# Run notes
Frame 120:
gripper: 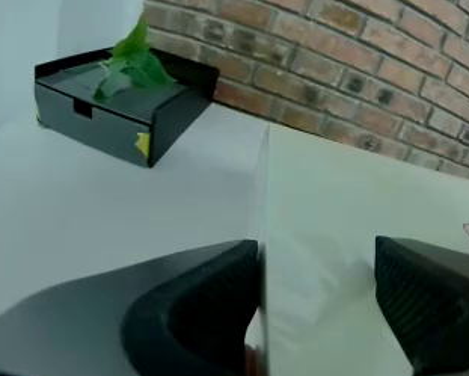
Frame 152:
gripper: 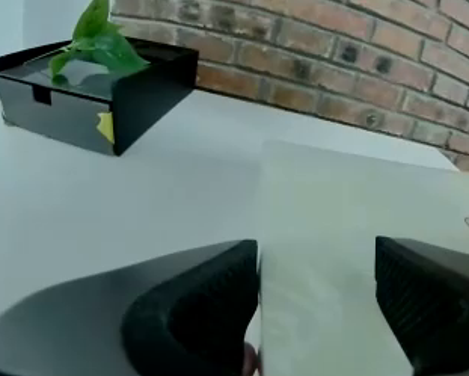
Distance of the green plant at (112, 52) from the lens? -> 11.3 in
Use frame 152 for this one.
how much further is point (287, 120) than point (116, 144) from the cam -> 6.5 in
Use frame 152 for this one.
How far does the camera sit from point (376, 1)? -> 10.8 in
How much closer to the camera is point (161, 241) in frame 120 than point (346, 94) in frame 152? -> 6.5 in
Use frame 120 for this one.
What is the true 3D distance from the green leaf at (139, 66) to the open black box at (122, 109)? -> 4.0 in
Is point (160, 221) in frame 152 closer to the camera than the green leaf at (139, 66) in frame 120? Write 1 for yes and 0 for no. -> 1
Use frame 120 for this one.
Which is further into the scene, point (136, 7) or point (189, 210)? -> Point (136, 7)
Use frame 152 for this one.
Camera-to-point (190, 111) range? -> 15.1 in
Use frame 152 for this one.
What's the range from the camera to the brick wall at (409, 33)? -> 11.5 in
